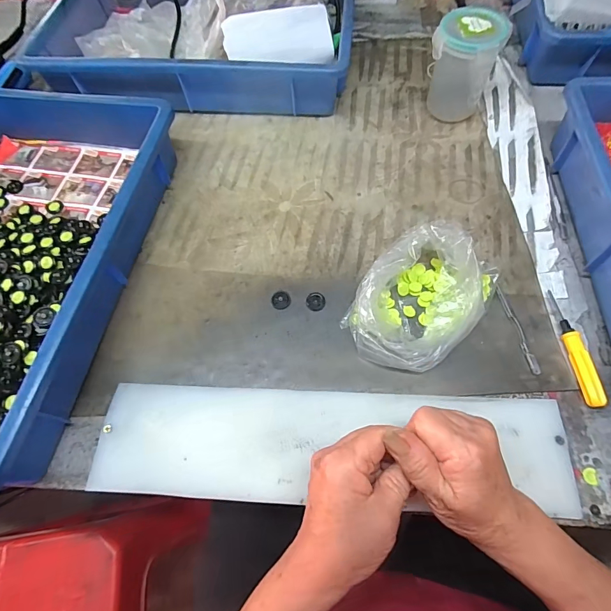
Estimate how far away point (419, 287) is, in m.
0.333
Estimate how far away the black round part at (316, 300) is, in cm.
39.6
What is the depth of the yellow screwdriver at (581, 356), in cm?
35.8
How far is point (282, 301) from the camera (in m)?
0.396
